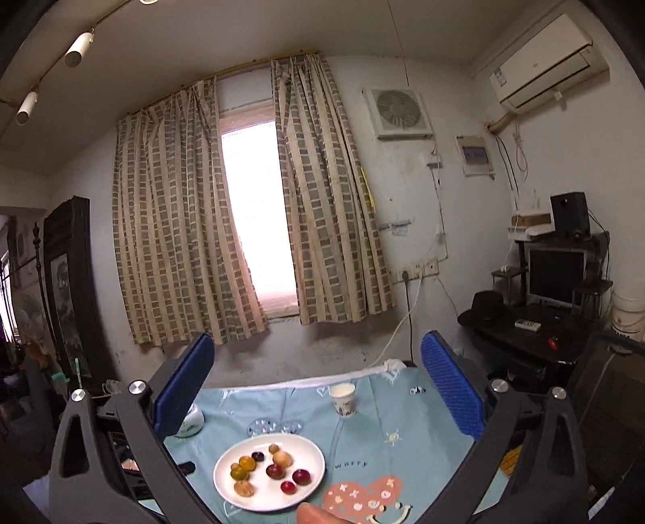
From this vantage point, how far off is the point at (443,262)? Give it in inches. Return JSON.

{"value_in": 49.8}

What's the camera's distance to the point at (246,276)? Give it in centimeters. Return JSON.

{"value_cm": 118.2}

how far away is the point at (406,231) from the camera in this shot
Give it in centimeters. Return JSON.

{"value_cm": 125.8}

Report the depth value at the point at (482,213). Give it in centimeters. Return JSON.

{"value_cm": 126.3}

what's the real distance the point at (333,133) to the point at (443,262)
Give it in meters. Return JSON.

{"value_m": 0.907}

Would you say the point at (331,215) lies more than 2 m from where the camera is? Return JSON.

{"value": false}

